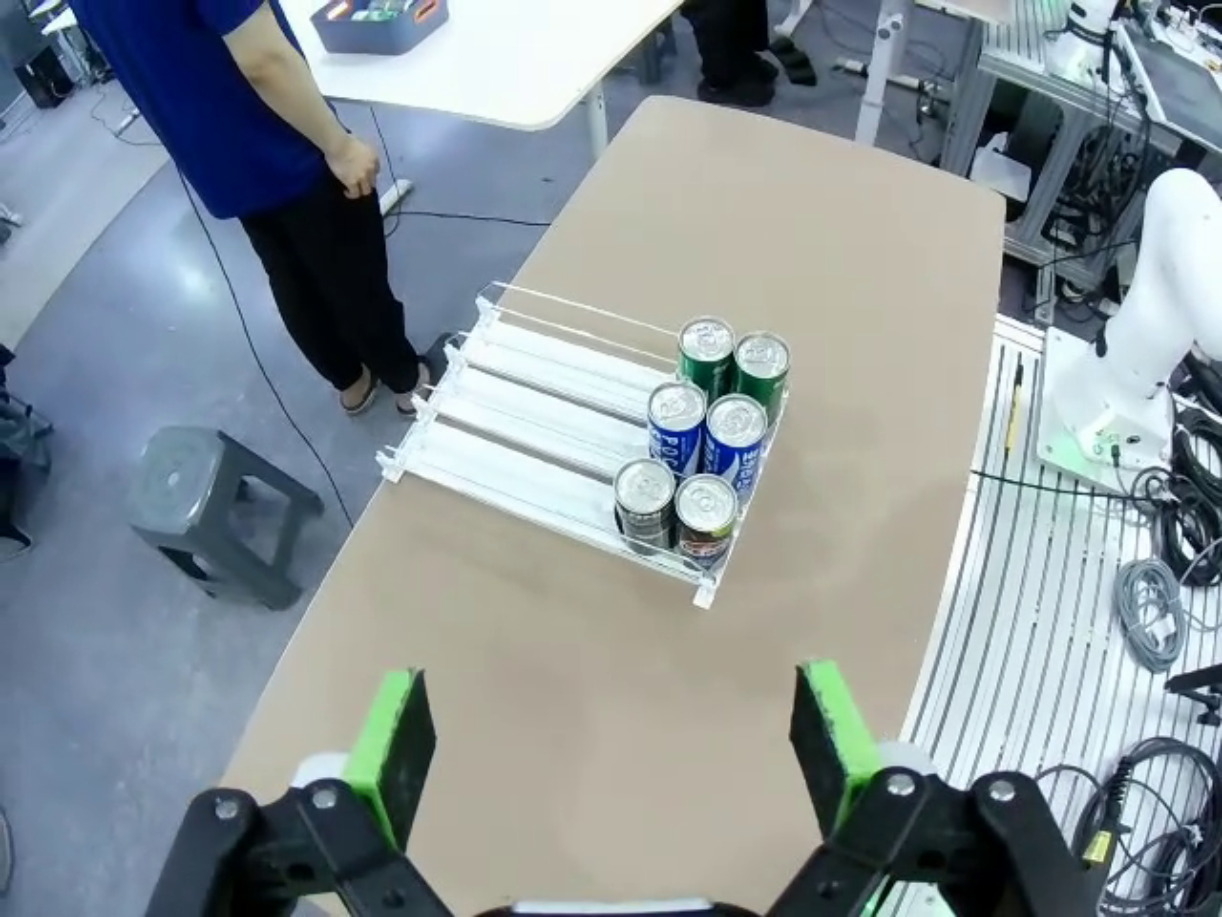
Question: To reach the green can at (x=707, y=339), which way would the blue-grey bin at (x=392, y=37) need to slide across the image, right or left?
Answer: Right

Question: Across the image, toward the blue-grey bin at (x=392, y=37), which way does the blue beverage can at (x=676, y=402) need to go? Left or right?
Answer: Left

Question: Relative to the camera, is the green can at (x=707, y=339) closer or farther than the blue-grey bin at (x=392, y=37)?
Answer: Closer

